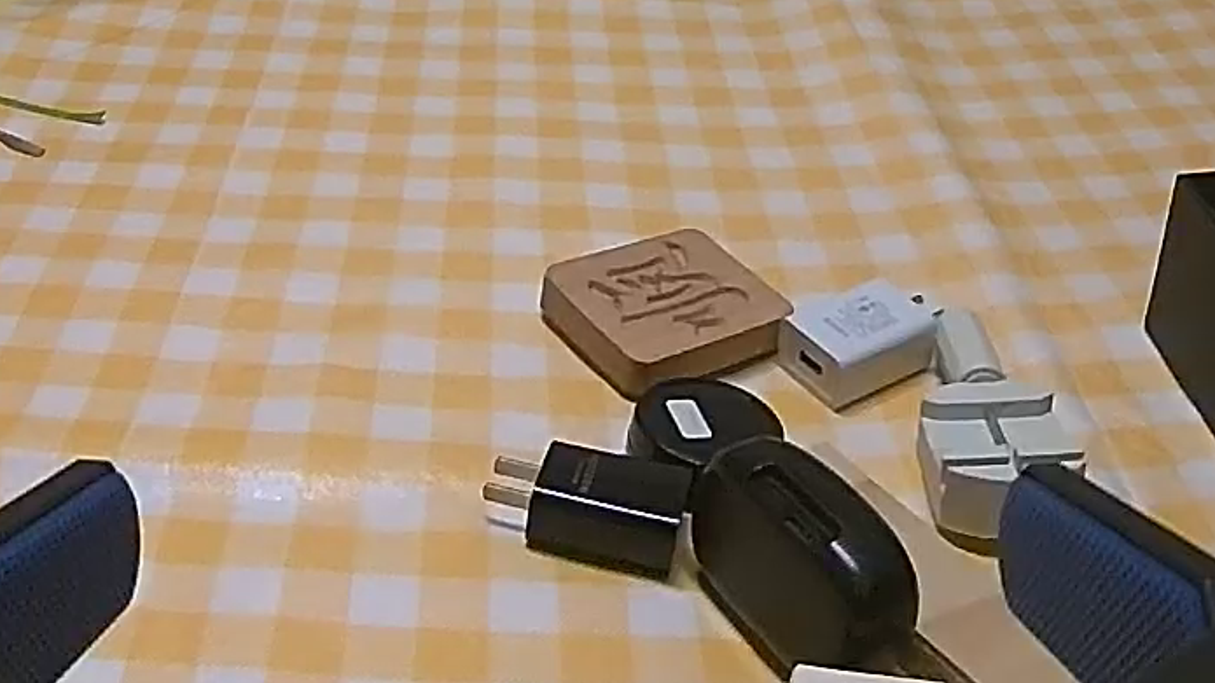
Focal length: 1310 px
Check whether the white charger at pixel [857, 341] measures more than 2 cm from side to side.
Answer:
yes
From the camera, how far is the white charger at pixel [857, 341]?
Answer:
Around 44.7 cm.
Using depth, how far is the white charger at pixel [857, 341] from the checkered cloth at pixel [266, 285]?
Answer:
Around 22.0 cm, point to point.
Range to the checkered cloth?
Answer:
Somewhere near 48.9 cm.
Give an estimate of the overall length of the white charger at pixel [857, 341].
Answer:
Approximately 5.8 cm.
